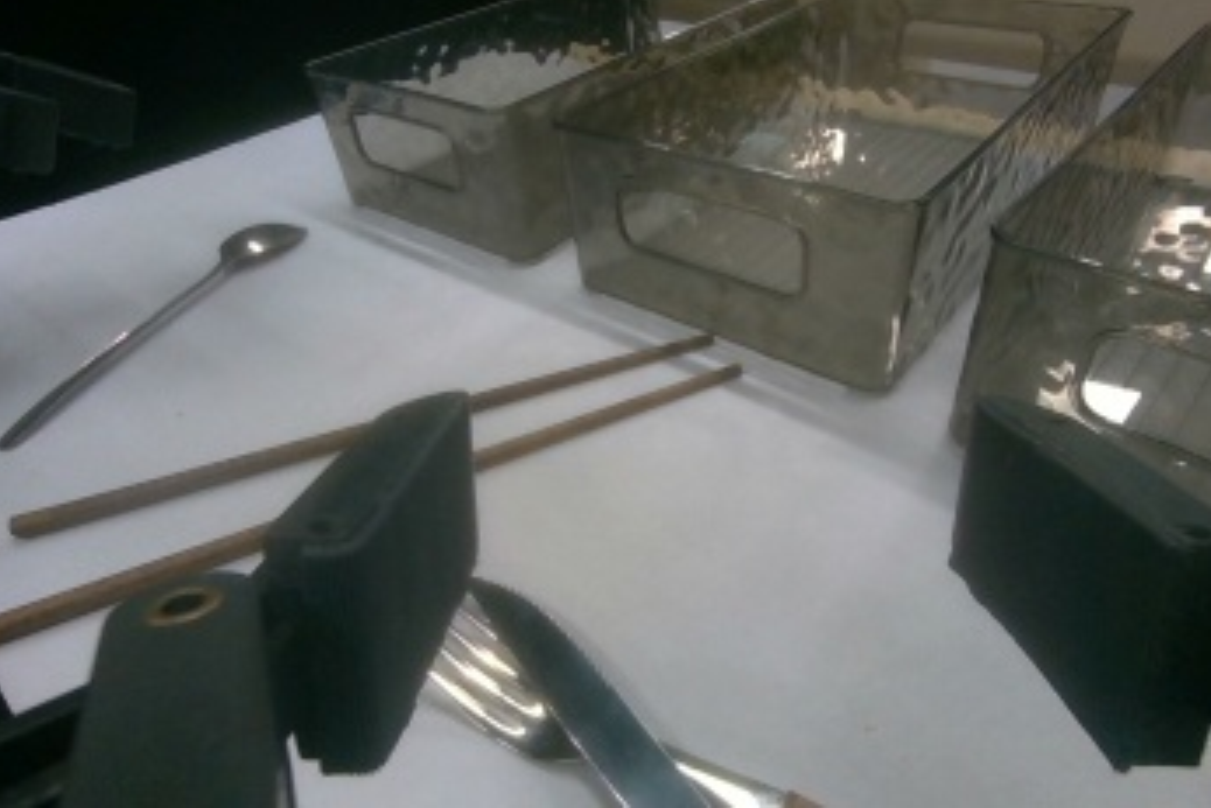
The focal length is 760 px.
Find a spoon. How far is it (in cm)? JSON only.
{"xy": [257, 243], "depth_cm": 40.0}
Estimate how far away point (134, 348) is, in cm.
33.7
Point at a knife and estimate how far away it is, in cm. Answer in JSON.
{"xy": [603, 743], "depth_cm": 17.3}
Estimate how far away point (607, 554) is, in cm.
23.1
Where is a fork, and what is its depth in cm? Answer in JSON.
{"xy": [481, 676], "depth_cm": 20.0}
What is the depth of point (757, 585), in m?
0.218
